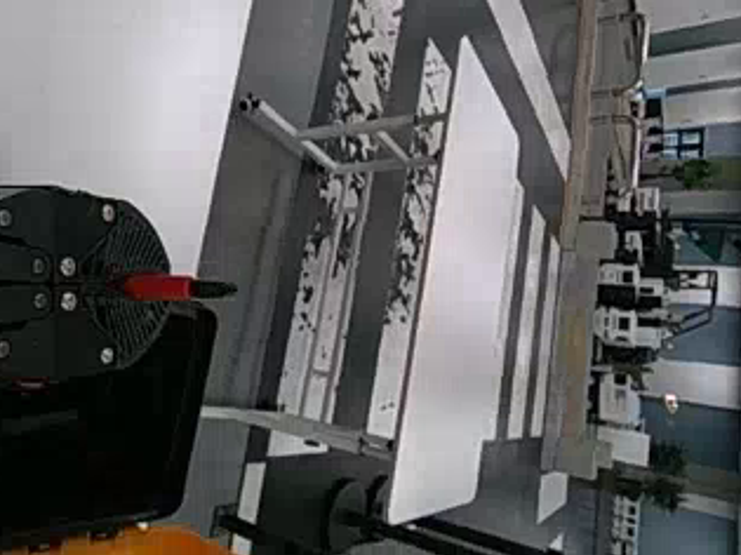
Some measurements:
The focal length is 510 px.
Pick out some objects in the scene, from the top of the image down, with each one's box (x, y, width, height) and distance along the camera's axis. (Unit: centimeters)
white folding table: [202, 38, 318, 486]; 126.6 cm
green potted plant: [673, 160, 49, 30]; 860.9 cm

